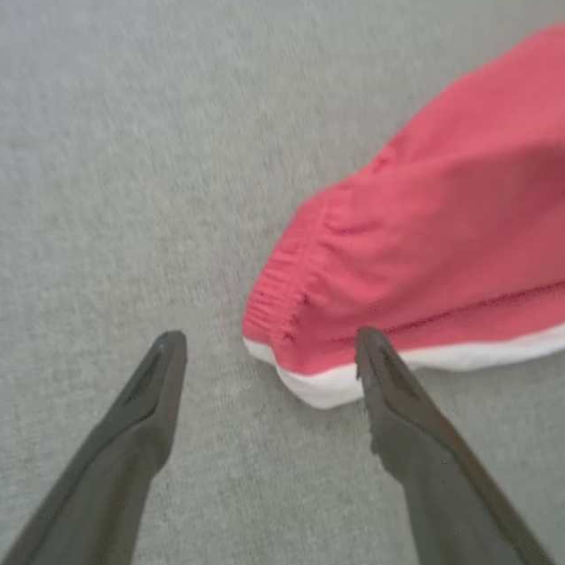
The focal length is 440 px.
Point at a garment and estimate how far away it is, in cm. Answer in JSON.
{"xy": [544, 214], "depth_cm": 15.5}
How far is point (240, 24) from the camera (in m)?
0.213
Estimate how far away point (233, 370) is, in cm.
15.6
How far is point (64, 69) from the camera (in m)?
0.188
